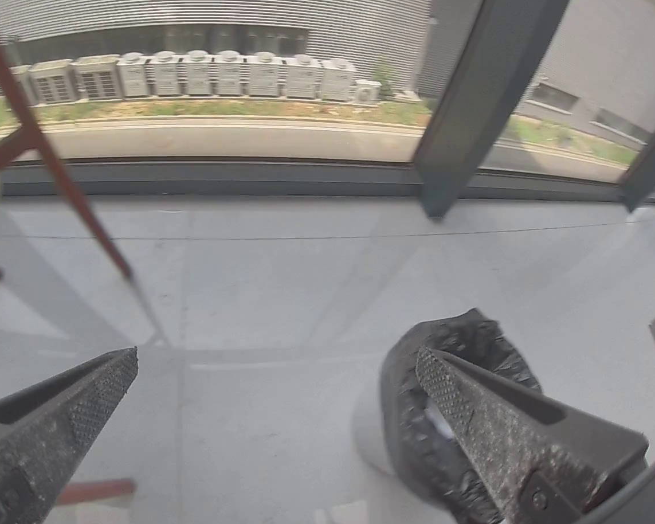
the point at x=344, y=78 z-depth:
23.7 inches
the point at x=211, y=182 depth (from camera):
26.4 inches
the point at x=401, y=262 distance to camera:
29.3 inches
the point at x=290, y=375 range from camera:
21.5 inches
the point at x=44, y=77 depth from viewpoint:
15.1 inches
the point at x=149, y=33 / the point at x=211, y=182 distance:
14.6 inches
